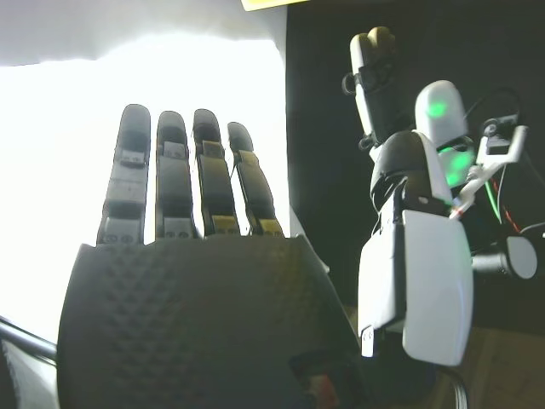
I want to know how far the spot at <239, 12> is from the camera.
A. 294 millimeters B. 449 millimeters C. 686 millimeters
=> B. 449 millimeters
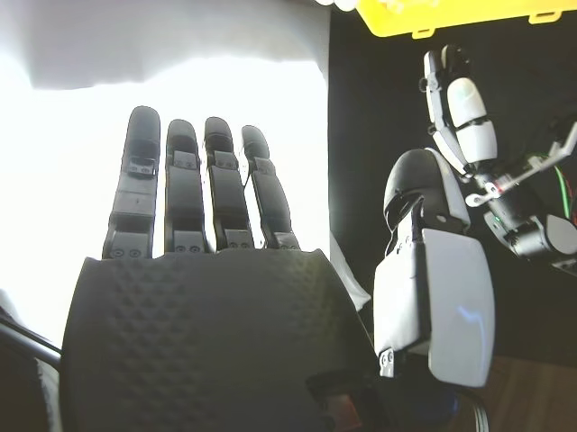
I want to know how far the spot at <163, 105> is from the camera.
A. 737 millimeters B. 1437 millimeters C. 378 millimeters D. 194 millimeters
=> C. 378 millimeters
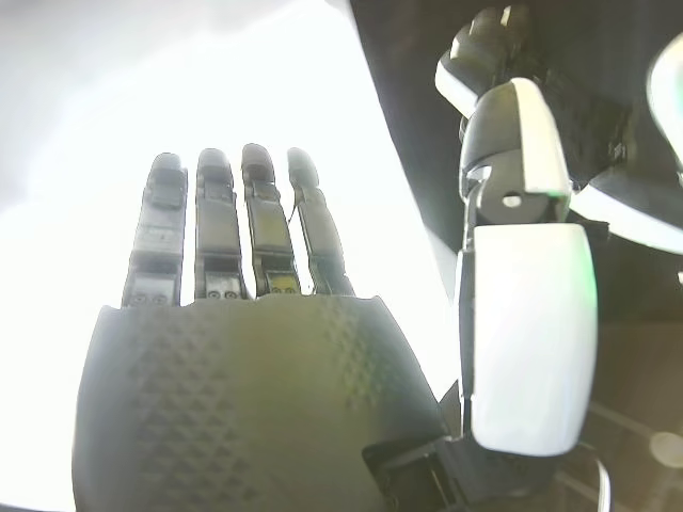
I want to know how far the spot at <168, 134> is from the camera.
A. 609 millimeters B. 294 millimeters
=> B. 294 millimeters
